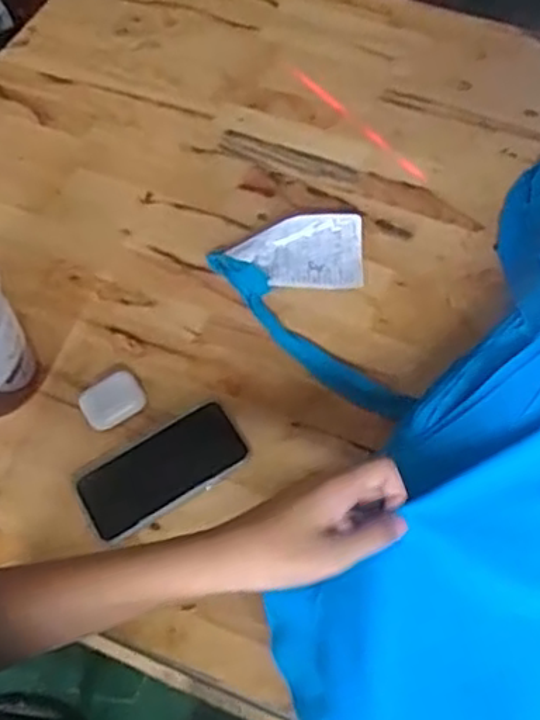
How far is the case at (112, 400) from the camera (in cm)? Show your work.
Edges: (83, 416), (140, 383)
Physical span parallel to the image plane ≈ 5.9 cm
Span in the image = sqrt((140 - 83)^2 + (416 - 383)^2) = 66 px
Focal length ≈ 800 px
Distance = focal length * physical span / span in the image = 800 * 5.9 / 66 = 71.5 cm
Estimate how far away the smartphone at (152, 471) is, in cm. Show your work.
Edges: (87, 516), (237, 429)
Physical span parallel to the image plane ≈ 14.9 cm
Span in the image = sqrt((237 - 87)^2 + (516 - 429)^2) = 173 px
Distance = focal length * physical span / span in the image = 800 * 14.9 / 173 = 68.9 cm
